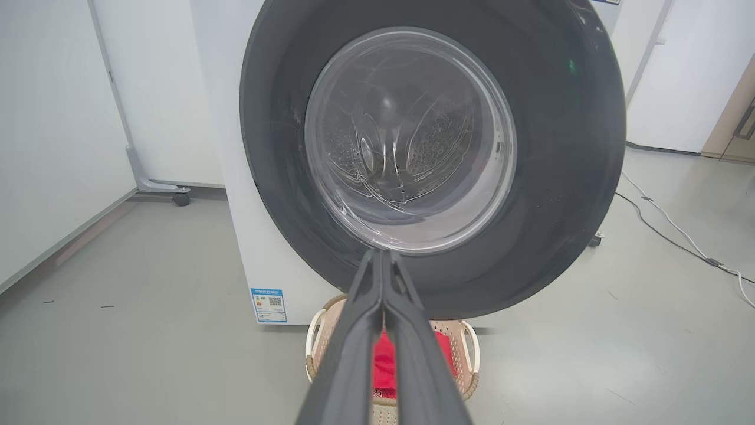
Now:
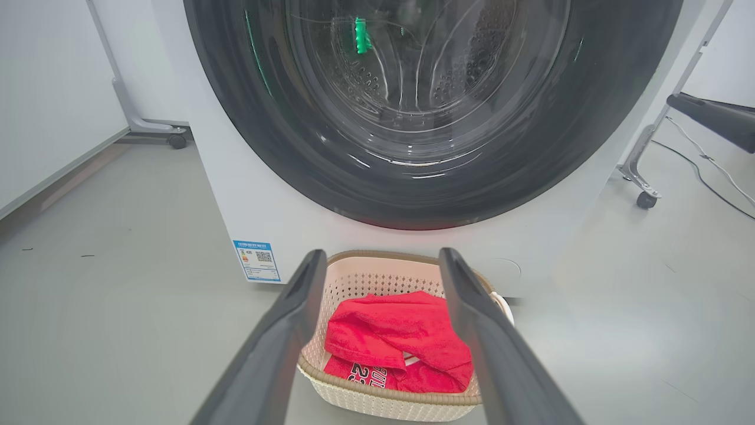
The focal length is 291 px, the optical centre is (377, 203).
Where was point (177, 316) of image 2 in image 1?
[196, 358]
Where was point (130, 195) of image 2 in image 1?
[142, 251]
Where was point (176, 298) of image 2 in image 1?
[194, 343]
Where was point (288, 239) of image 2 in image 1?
[296, 285]
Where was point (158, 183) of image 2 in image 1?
[167, 239]
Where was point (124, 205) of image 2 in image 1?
[138, 260]
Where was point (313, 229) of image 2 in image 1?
[317, 276]
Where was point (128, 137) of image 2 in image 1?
[136, 195]
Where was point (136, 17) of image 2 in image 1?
[154, 95]
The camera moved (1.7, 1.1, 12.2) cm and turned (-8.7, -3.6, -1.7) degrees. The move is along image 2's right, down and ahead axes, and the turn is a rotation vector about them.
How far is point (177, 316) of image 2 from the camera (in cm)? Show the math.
Same point in image 1: (196, 358)
Lens distortion: small
Without the rotation = (196, 358) rotated by (8.7, 3.6, 1.7) degrees = (227, 296)
Parallax in x = 227 - 177 = 50 px
Pixels from centre = 227 - 377 = -150 px
Depth = (focal length × move right - pixels from centre × move ahead) / parallax = (291 × 1.7 - (-150) × 12.2) / 50 = (494.7 - (-1830)) / 50 = 2324.7 / 50 = 46.5 cm
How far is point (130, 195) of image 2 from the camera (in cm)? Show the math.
Same point in image 1: (142, 251)
Lens distortion: too large to triangulate
Depth by eye ≈ 68.8 cm
